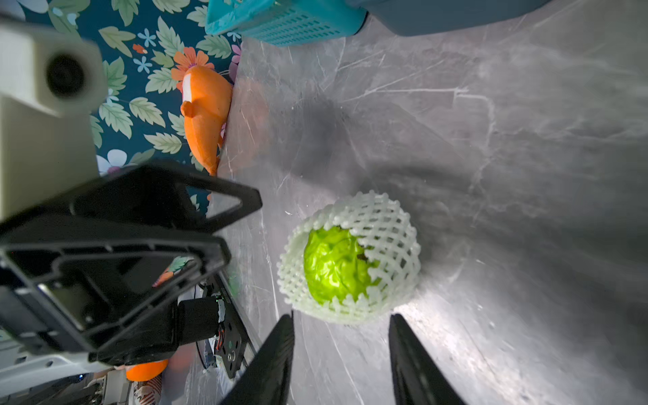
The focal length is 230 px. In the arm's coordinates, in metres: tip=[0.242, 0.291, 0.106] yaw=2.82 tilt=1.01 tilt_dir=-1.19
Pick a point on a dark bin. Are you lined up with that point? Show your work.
Dark bin: pixel (410, 17)
Where the gripper would land if it went straight down: (435, 299)
Gap right in the picture ≈ 0.017 m (measured parallel to the ground, though from here the point appears left of the landing spot)
Gap up in the picture ≈ 0.185 m
Picture right, in the arm's axes = (cos(yaw), sin(yaw)) = (cos(2.82), sin(2.82)) = (-0.949, 0.316)
Picture up, in the arm's axes = (-sin(yaw), cos(yaw)) = (-0.316, -0.949)
Move = gap right × picture right + gap up × picture up = 0.017 × (-0.949, 0.316) + 0.185 × (-0.316, -0.949) = (-0.075, -0.170) m
New position = tip + move = (0.242, 0.291) + (-0.075, -0.170) = (0.167, 0.121) m
Length of the move = √((-0.075)² + (-0.170)²) = 0.186 m
Lined up (within 0.02 m)? 0.186 ≥ 0.02, so no
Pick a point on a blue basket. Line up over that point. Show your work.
Blue basket: pixel (293, 21)
Where the gripper would land if it went straight down: (435, 299)
Gap right in the picture ≈ -0.093 m
Gap up in the picture ≈ 0.250 m
Picture right, in the arm's axes = (cos(yaw), sin(yaw)) = (cos(2.82), sin(2.82)) = (-0.949, 0.316)
Picture up, in the arm's axes = (-sin(yaw), cos(yaw)) = (-0.316, -0.949)
Move = gap right × picture right + gap up × picture up = -0.093 × (-0.949, 0.316) + 0.250 × (-0.316, -0.949) = (0.009, -0.267) m
New position = tip + move = (0.242, 0.291) + (0.009, -0.267) = (0.251, 0.024) m
Length of the move = √(0.009² + (-0.267)²) = 0.267 m
Lined up to begin with (within 0.02 m)? 0.267 ≥ 0.02, so no
